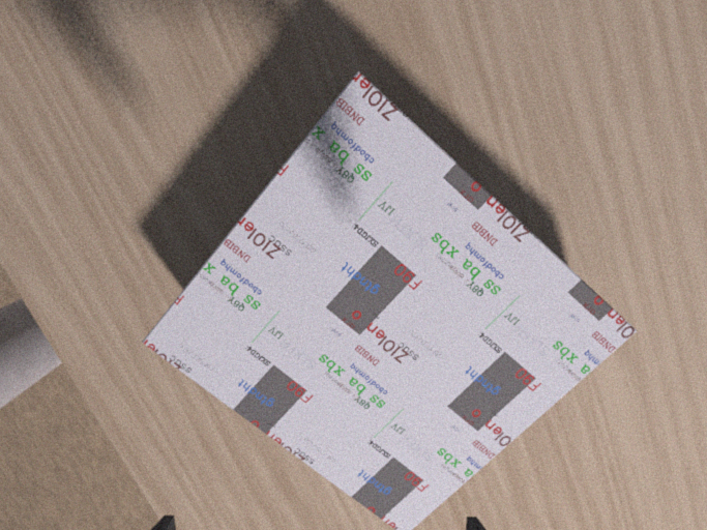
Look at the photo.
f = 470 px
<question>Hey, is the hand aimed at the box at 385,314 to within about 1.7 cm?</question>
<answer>No</answer>
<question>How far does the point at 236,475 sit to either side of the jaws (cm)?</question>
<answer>Left 7.7 cm</answer>
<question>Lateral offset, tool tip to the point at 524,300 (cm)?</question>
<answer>Right 9.4 cm</answer>
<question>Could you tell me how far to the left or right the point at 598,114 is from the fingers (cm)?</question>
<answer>Right 15.4 cm</answer>
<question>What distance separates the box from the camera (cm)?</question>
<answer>23.4 cm</answer>
